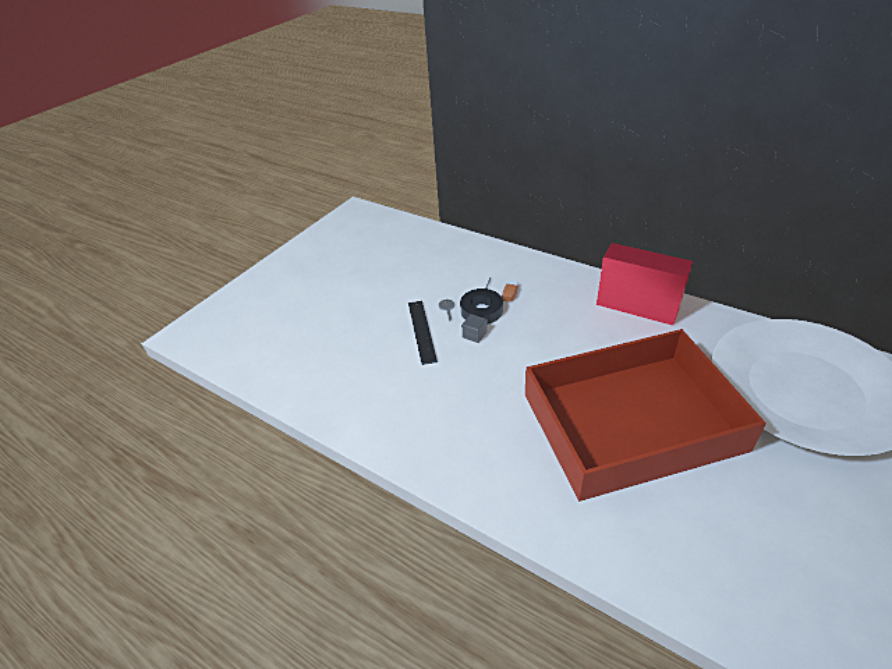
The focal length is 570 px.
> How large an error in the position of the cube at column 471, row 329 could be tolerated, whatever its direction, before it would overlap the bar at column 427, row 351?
0.045 m
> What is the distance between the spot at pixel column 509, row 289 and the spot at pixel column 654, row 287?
0.217 m
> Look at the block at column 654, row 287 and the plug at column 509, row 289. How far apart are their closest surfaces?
0.125 m
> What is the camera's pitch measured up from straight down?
48°
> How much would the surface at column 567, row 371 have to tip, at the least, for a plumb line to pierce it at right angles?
90°
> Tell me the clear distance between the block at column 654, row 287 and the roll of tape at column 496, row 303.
0.145 m
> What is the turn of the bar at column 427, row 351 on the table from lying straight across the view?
79°
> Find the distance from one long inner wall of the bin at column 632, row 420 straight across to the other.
0.159 m
